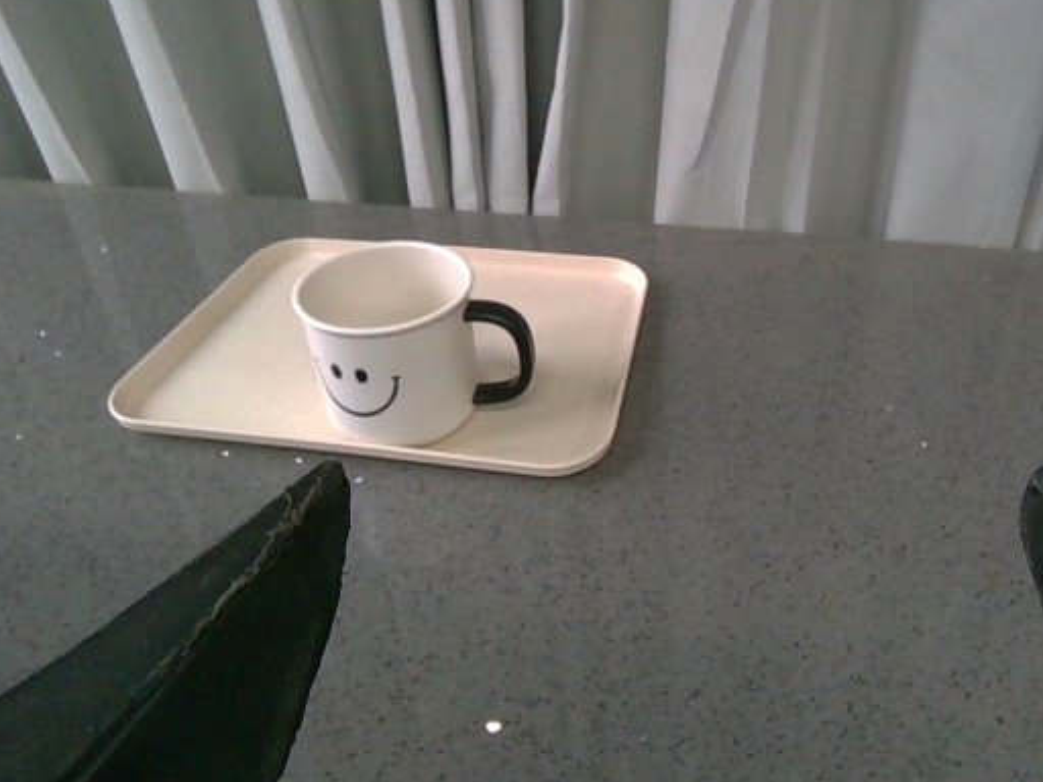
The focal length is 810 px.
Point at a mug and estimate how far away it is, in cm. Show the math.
Position in the image: (386, 343)
Edge pixels: (318, 370), (512, 308)
Size in pixels = sqrt((512 - 318)^2 + (370 - 308)^2) = 204 px
True size: about 10.5 cm
Distance = focal length * true size / size in pixels = 810 * 10.5 / 204 = 41.7 cm
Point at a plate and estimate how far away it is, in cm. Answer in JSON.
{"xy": [214, 369], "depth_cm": 51.7}
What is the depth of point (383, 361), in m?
0.408
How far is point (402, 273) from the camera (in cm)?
48.2
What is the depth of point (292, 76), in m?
0.666
